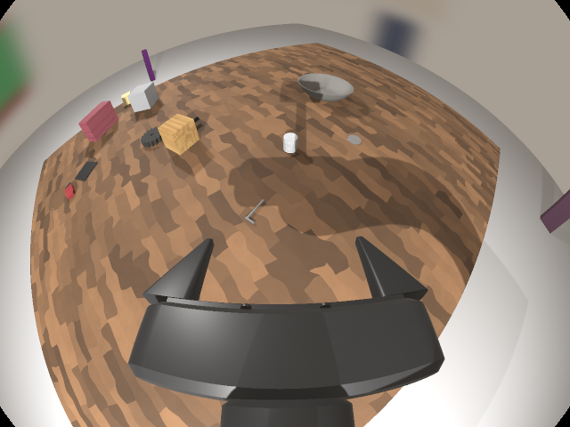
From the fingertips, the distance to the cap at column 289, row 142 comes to 204 millimetres.
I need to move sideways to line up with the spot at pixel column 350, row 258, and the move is 75 millimetres right.
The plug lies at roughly 260 millimetres from the camera.
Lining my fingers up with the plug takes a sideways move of 409 millimetres left.
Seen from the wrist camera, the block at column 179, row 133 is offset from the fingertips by 160 millimetres left.
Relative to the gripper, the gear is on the left.
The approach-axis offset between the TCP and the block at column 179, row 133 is 206 millimetres.
